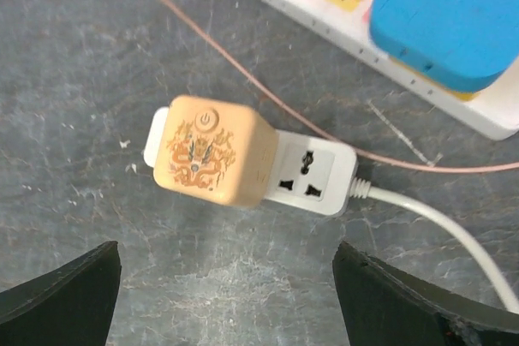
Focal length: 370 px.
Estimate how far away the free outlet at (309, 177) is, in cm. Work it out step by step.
Real size ≈ 5.0 cm
Edge pixels: (302, 209), (319, 137)
Size in the image = √((319 − 302)² + (209 − 137)²) = 74 px
Depth = focal length × real size / size in the image = 370 × 5.0 / 74 = 25.0 cm
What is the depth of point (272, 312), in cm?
28.3
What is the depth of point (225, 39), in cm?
31.2
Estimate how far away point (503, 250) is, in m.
0.236
